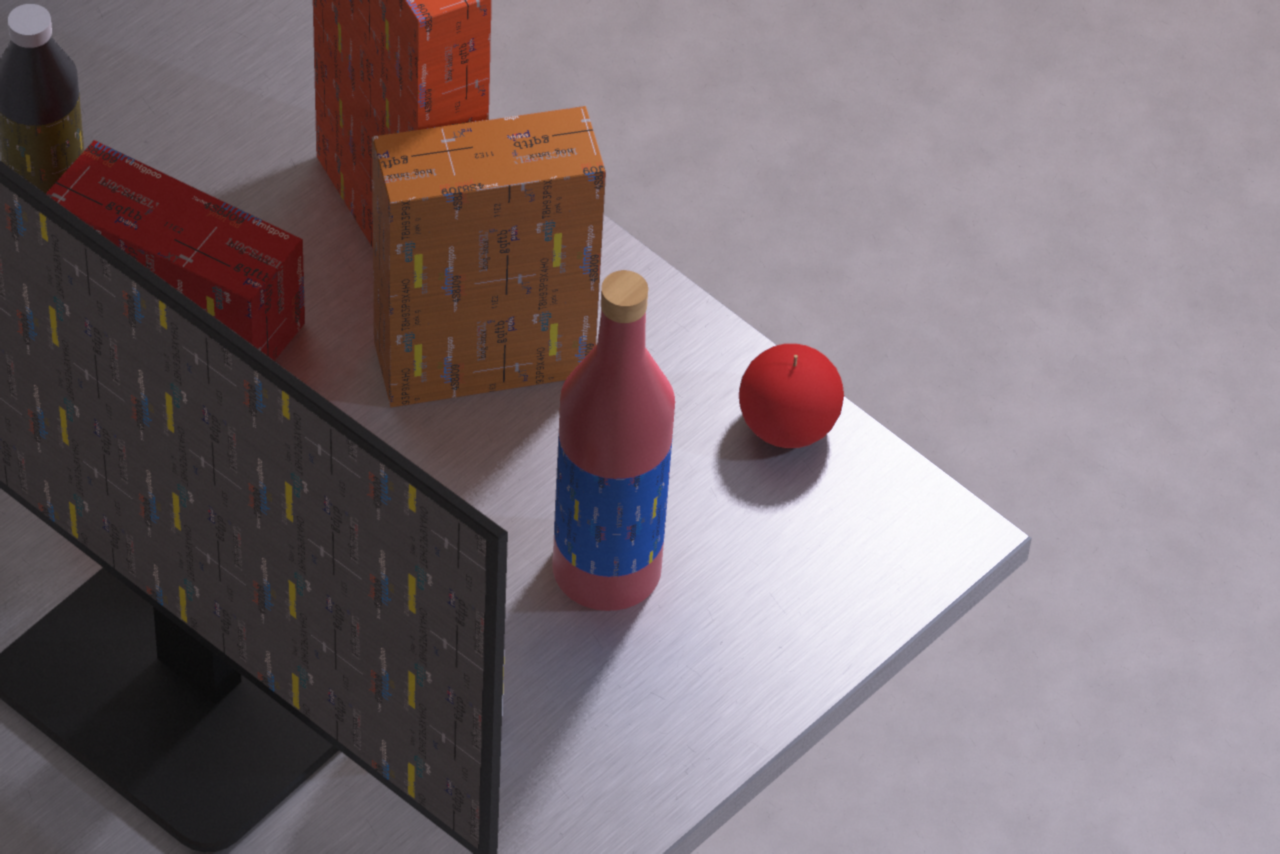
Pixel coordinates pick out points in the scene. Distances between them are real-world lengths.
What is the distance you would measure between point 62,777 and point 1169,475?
146.1cm

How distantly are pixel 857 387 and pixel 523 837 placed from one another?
1284 millimetres

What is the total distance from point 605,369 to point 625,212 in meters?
1.400

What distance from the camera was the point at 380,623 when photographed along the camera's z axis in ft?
8.482

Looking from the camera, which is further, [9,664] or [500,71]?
[500,71]

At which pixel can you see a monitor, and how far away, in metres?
(231, 559), 2.675 metres

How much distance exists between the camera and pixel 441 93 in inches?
114.14

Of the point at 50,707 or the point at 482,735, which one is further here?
the point at 50,707

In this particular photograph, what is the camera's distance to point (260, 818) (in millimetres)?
2807

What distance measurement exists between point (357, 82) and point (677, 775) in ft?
1.809

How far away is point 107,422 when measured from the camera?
2678 millimetres

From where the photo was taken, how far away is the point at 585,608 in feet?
9.609

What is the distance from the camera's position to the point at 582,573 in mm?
2902

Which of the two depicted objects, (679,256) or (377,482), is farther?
(679,256)

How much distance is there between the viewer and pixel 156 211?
9.868 ft

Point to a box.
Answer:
(486, 254)

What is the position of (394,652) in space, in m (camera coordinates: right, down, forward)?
(-0.150, 0.138, 2.596)

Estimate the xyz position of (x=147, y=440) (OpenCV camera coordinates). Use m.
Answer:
(-0.307, 0.008, 2.654)

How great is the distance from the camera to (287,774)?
9.260 ft
